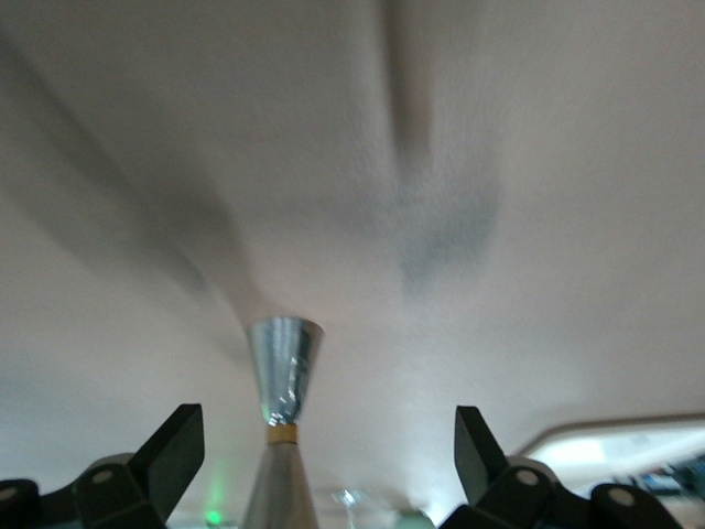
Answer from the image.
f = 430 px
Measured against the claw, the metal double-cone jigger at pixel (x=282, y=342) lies left.
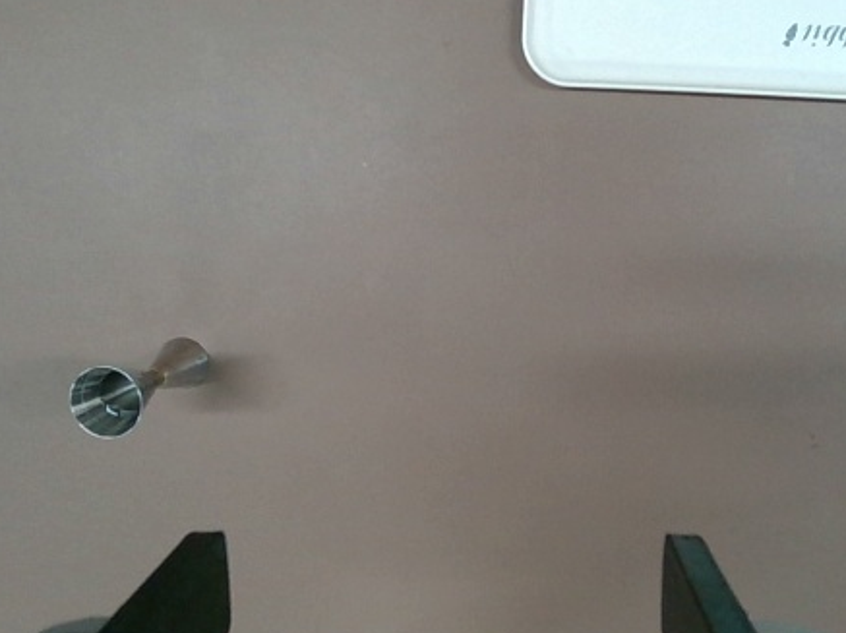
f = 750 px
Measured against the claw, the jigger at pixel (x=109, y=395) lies left.
